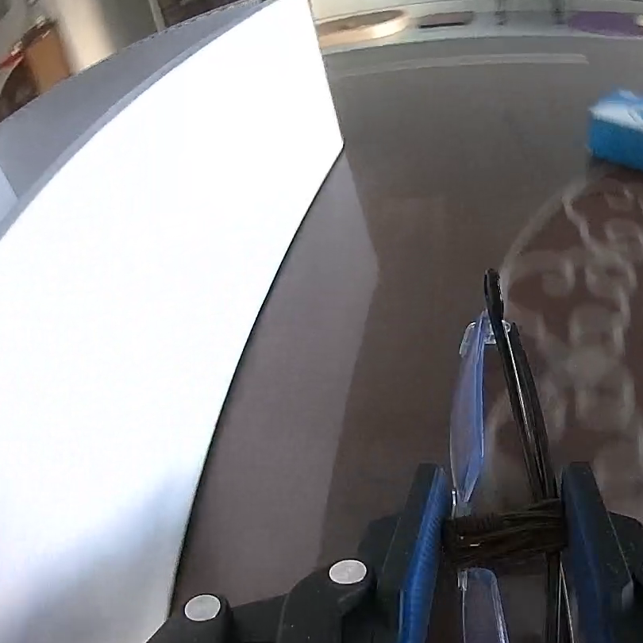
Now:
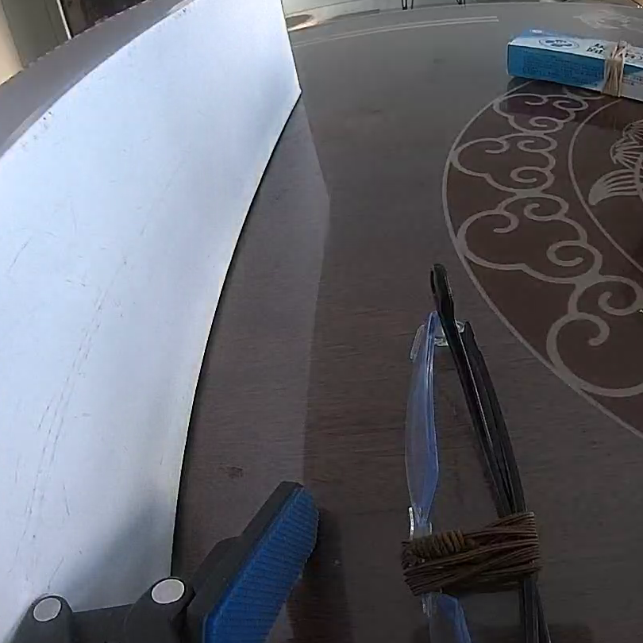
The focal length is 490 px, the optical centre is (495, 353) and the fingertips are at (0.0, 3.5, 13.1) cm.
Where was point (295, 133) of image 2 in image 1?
[337, 195]
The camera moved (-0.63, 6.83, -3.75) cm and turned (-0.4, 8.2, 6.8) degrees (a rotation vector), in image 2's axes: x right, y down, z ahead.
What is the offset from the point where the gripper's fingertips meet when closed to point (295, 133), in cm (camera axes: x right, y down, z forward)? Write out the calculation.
Same point in image 1: (337, 195)
Lens distortion: too large to triangulate
Depth by eye ≈ 24.7 cm
Right of the camera ≈ -11.6 cm
Down from the camera ≈ -12.8 cm
From the fingertips = (right, down, depth) - fingertips = (-11.6, -12.8, 24.7) - (0.0, 3.5, 13.1) = (-11.6, -16.3, 11.6) cm
Between the fingers? no
